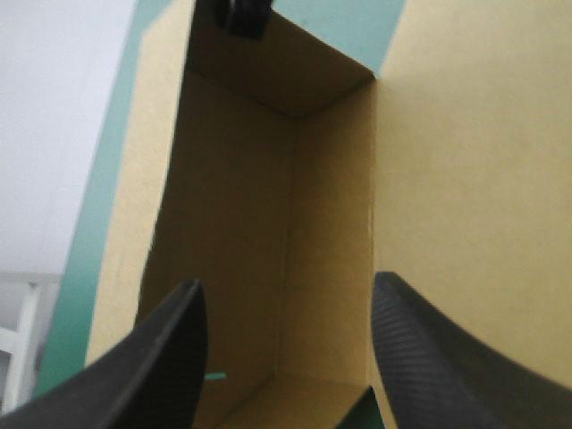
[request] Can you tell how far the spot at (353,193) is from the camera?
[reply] 368 millimeters
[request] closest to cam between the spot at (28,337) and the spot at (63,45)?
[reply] the spot at (28,337)
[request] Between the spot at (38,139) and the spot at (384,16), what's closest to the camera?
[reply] the spot at (384,16)
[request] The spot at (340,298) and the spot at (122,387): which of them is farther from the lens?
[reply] the spot at (340,298)
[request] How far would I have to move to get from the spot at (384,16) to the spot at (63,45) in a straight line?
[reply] 2197 millimeters
